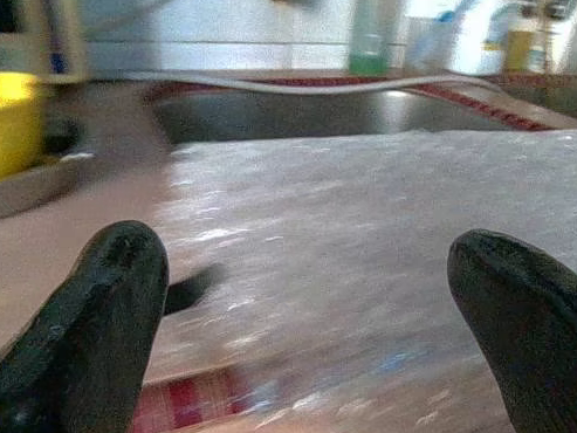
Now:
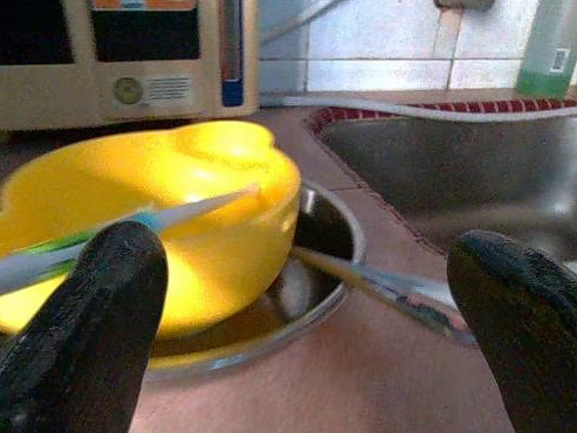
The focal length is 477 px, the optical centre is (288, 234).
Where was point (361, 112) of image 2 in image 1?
[197, 86]
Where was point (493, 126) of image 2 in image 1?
[316, 98]
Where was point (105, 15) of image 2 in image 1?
out of view
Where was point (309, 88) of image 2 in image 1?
[158, 66]
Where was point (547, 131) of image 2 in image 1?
[364, 103]
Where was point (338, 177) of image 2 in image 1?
[140, 127]
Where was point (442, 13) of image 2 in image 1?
[275, 4]
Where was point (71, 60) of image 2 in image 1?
out of view
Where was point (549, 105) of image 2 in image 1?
[367, 82]
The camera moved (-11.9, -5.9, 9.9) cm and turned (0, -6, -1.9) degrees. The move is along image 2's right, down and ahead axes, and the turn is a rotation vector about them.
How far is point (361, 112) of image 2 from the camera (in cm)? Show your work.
In image 1: (197, 86)
Lens distortion: small
With the camera's turn undone = (197, 86) rotated by (0, 6, 1.9) degrees = (253, 86)
Disparity in x = 253 - 361 = -108 px
Pixels from centre = 253 - 288 = -35 px
Depth = (focal length * move right - pixels from centre * move ahead) / disparity = (477 * (-11.9) - (-35) * 9.9) / (-108) = (-5676.3 - (-346.5)) / (-108) = -5329.8 / (-108) = 49.4 cm
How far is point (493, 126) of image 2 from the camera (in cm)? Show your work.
In image 1: (316, 98)
Lens distortion: small
With the camera's turn undone = (316, 98) rotated by (0, 6, 1.9) degrees = (371, 98)
Disparity in x = 371 - 493 = -122 px
Pixels from centre = 371 - 288 = 83 px
Depth = (focal length * move right - pixels from centre * move ahead) / disparity = (477 * (-11.9) - 83 * 9.9) / (-122) = (-5676.3 - 821.7) / (-122) = -6498 / (-122) = 53.3 cm
